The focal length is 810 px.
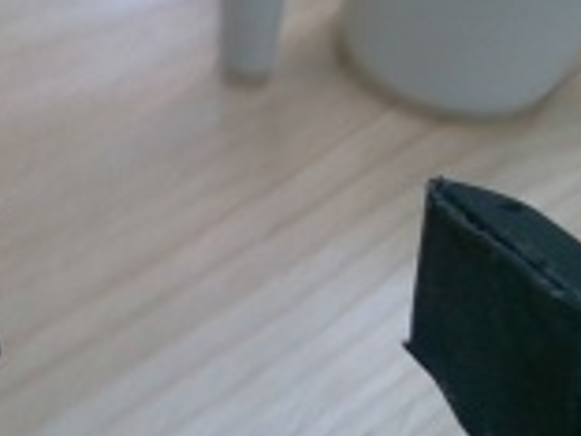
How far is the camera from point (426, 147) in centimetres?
24.8

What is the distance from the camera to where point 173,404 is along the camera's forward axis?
0.624 feet

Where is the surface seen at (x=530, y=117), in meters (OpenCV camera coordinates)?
(0.070, -0.030, 0.261)

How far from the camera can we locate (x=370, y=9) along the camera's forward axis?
241 mm

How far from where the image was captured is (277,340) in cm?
20.4

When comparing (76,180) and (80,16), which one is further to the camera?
(80,16)

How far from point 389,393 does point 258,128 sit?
8.6 cm

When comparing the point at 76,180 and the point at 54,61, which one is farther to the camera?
the point at 54,61

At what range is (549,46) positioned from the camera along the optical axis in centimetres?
23.8

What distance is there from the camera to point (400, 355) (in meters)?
0.21

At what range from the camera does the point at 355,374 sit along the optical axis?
7.97 inches

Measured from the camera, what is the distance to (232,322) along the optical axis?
205mm

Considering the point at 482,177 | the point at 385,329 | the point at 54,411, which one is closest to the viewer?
the point at 54,411

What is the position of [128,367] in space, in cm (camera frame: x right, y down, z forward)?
(-3.9, 3.6, 19.3)

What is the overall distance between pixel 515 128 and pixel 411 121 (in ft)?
0.10

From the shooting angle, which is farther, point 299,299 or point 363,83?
point 363,83

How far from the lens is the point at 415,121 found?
0.831 feet

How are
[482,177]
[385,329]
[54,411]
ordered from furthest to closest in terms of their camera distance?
[482,177] > [385,329] > [54,411]

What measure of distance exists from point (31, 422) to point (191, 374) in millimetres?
40

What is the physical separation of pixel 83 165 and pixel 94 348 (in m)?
0.06

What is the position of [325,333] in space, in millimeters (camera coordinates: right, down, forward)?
(8, 28, 207)

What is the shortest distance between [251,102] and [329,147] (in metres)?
0.03

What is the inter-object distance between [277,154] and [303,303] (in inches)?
1.93
